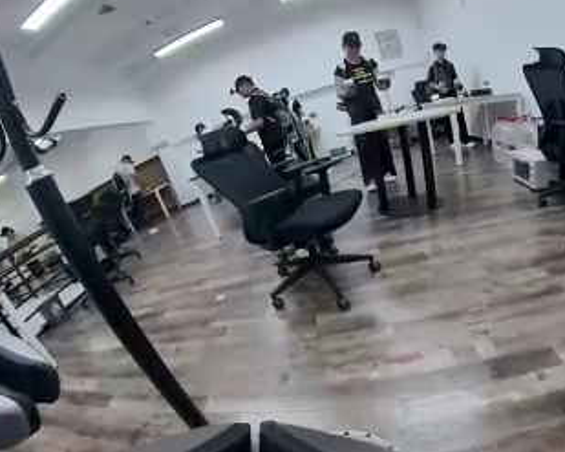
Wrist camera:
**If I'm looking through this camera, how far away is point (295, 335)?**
I'd estimate 1.25m.

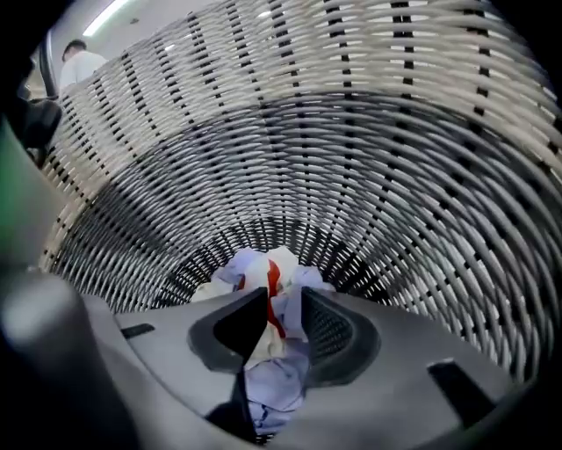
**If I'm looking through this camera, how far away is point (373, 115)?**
I'd estimate 0.07m.

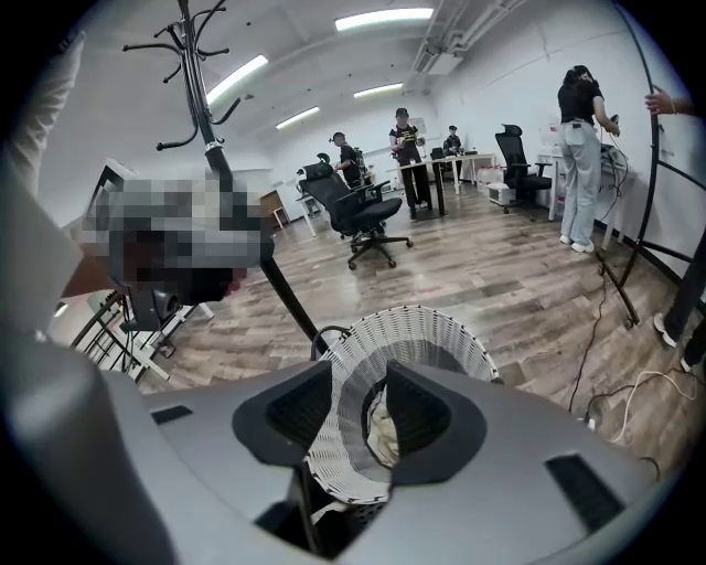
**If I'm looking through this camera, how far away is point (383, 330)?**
I'd estimate 0.48m.

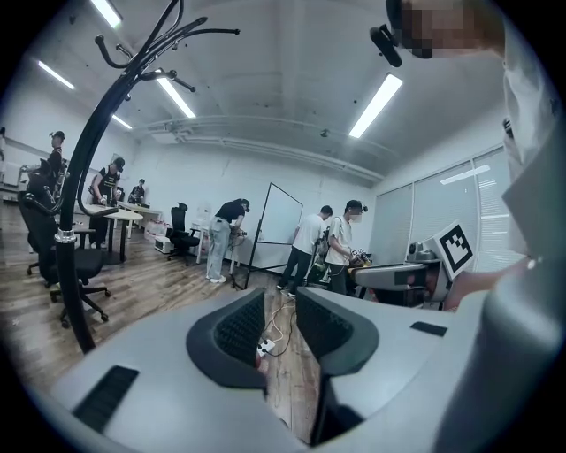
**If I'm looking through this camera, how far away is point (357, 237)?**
I'd estimate 2.94m.

